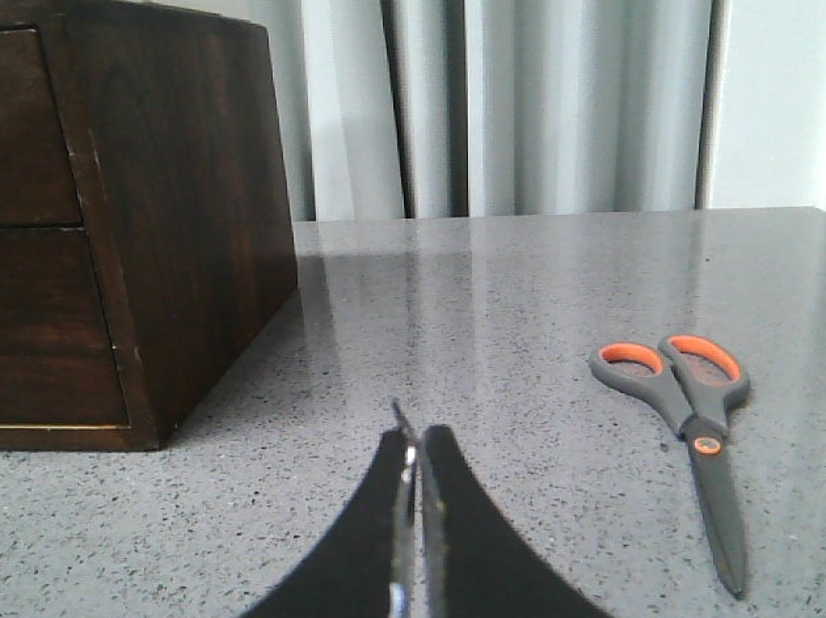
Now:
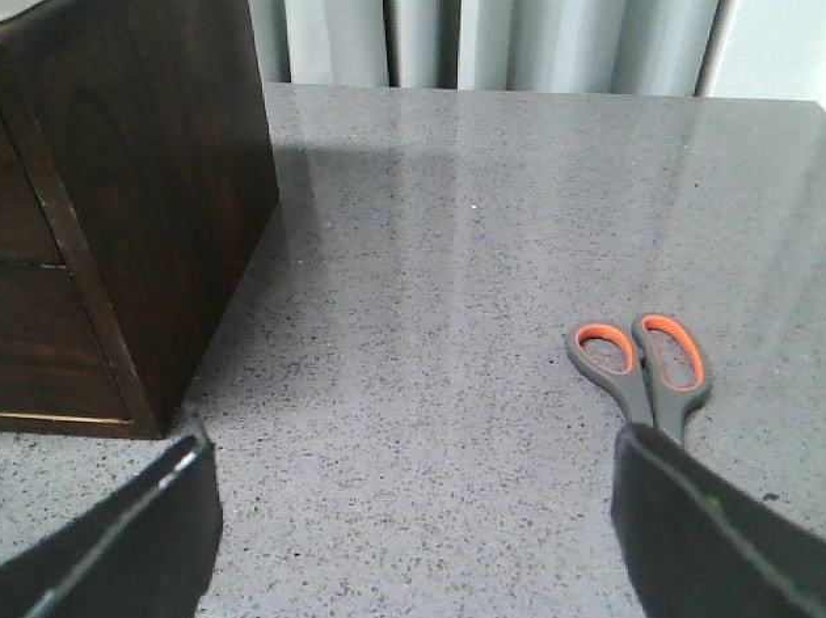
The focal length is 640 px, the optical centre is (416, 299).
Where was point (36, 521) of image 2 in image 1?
[11, 517]
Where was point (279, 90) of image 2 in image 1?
[305, 225]
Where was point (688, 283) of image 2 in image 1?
[712, 321]
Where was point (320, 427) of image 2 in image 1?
[329, 436]
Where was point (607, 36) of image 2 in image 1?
[603, 162]
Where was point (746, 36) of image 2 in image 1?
[733, 150]
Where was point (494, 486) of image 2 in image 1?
[521, 474]
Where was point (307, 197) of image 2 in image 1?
[326, 284]
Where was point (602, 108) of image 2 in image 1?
[607, 219]
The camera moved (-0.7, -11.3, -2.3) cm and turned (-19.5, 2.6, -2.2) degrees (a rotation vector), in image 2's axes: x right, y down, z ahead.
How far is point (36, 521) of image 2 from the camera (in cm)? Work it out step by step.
Same point in image 1: (11, 517)
Lens distortion: small
With the camera's turn undone = (11, 517) rotated by (19.5, -2.6, 2.2) degrees = (-13, 279)
Parallax in y = 279 - 521 = -242 px
Pixels from centre = 279 - 299 = -20 px
Depth = (focal length * move down - pixels from centre * move ahead) / parallax = (640 * (-11.3) - (-20) * (-2.3)) / (-242) = (-7232 - 46) / (-242) = -7278 / (-242) = 30.1 cm
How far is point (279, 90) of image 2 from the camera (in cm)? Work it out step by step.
Same point in image 1: (305, 225)
Lens distortion: small
With the camera's turn undone = (305, 225) rotated by (19.5, -2.6, 2.2) degrees = (269, -22)
Parallax in y = -22 - 90 = -112 px
Pixels from centre = -22 - 299 = -321 px
Depth = (focal length * move down - pixels from centre * move ahead) / parallax = (640 * (-11.3) - (-321) * (-2.3)) / (-112) = (-7232 - 738.3) / (-112) = -7970.3 / (-112) = 71.2 cm
